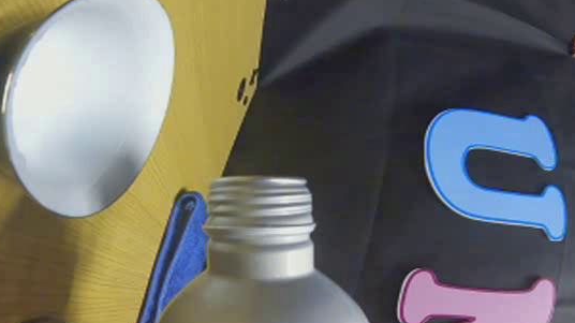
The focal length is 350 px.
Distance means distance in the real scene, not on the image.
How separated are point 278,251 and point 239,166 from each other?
0.589 metres

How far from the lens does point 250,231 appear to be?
0.071 meters

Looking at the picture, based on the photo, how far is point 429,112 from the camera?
56.9 centimetres

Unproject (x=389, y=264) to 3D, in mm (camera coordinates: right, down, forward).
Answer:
(170, 186, 516)

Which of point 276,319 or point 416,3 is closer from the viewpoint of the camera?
point 276,319

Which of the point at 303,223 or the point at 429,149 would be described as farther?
the point at 429,149

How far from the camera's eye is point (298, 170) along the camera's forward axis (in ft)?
2.065

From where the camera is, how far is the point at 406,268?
0.508 meters

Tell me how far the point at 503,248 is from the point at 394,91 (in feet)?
1.212

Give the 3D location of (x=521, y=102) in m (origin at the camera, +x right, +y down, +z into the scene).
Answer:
(0.439, -0.141, 0.524)

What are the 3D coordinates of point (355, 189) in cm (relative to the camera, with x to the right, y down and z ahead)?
(12.3, 5.5, 60.4)

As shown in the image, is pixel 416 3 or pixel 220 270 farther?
pixel 416 3

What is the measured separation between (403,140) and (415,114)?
5.8 cm

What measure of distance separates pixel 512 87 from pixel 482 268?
0.377m

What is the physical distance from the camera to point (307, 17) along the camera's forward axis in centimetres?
60.6

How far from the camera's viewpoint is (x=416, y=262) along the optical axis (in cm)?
51.0

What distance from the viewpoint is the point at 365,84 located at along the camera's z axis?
1.961ft

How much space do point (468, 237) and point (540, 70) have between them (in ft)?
1.314

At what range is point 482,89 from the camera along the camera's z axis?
542 mm

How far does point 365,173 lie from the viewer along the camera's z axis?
601 mm

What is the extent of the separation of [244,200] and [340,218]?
1.784ft
